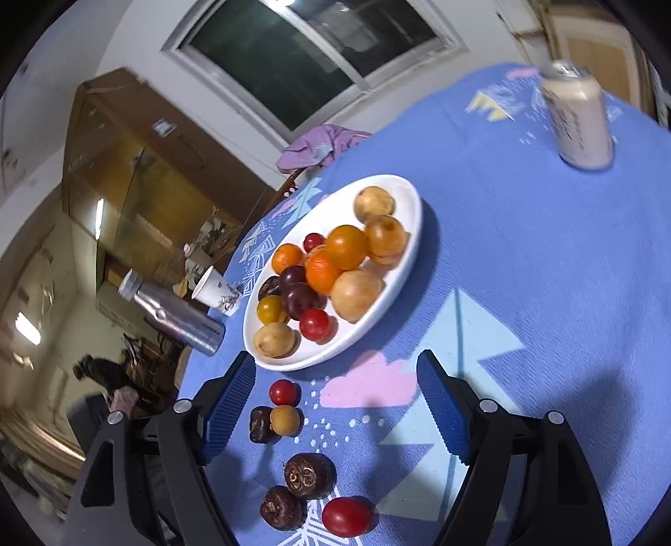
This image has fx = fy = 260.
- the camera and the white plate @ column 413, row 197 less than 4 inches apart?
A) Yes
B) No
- B
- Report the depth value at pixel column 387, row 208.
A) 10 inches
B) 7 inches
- A
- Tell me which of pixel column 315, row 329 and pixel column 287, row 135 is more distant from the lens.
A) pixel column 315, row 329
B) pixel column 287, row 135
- B
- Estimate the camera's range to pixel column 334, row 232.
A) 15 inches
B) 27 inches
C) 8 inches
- C
